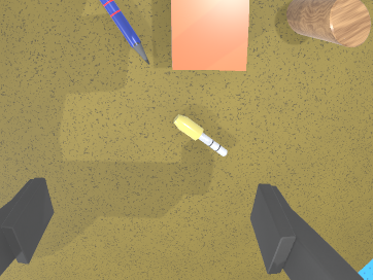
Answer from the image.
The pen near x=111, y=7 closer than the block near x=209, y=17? no
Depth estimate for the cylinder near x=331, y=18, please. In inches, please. 5.1 in from the camera.
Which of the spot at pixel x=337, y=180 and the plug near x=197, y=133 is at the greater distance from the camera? The spot at pixel x=337, y=180 is further away.
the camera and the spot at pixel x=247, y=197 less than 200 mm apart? no
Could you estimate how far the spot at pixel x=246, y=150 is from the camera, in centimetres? Somewhere near 23.9 cm.
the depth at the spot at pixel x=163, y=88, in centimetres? Approximately 21.1 cm.
